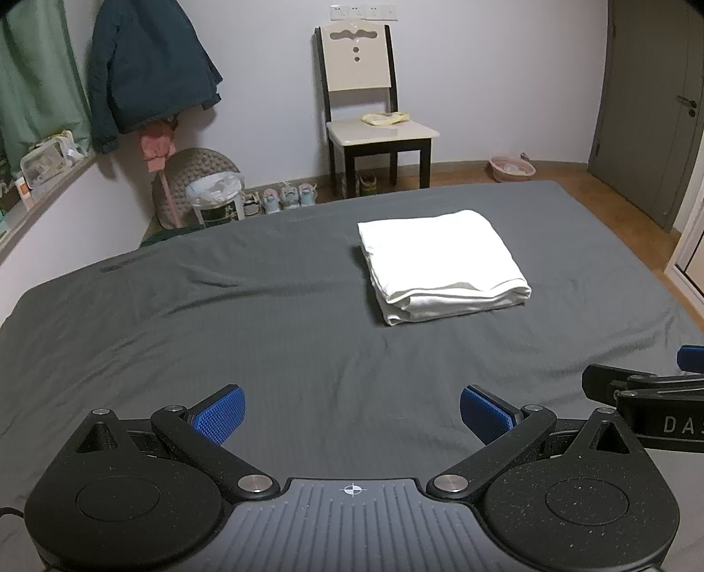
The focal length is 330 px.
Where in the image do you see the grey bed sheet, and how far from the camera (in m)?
[219,319], 0.448 m

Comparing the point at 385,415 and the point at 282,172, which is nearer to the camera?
the point at 385,415

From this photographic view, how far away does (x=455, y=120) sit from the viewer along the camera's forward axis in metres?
1.727

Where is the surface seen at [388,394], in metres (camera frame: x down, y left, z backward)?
(0.117, -0.040, -0.350)

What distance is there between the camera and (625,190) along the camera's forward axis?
1.788 metres

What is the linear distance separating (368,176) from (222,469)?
5.496 feet

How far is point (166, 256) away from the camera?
1.879 ft

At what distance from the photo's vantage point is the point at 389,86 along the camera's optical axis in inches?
58.24

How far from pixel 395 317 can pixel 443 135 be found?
5.579ft

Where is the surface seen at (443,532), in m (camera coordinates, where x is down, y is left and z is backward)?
(0.042, -0.016, -0.045)

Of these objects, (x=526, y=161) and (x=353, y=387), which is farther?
(x=526, y=161)

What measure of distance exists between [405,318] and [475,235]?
16.9 cm

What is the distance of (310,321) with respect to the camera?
439 mm

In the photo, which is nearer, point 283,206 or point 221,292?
point 221,292

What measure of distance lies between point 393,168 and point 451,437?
62.79 inches

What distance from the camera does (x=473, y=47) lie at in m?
1.458

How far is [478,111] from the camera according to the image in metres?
1.715

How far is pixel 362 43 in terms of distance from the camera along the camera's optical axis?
52.08 inches
